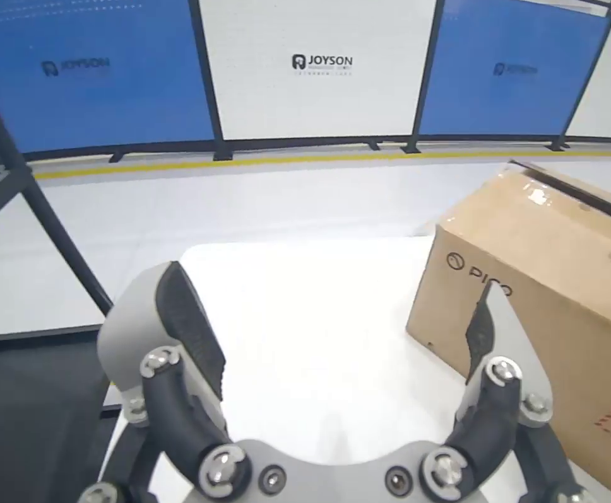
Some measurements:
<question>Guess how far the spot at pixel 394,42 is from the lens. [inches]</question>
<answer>Approximately 77.3in.</answer>
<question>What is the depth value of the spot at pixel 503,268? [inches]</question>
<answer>Approximately 9.1in.</answer>
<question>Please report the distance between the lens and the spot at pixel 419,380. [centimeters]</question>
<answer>Approximately 32.0cm.</answer>
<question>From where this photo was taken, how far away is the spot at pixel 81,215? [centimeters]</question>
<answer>Approximately 174.7cm.</answer>
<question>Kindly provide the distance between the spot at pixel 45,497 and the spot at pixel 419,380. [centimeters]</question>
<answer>Approximately 54.7cm.</answer>
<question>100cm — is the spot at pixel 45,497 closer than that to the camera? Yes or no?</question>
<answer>Yes.</answer>
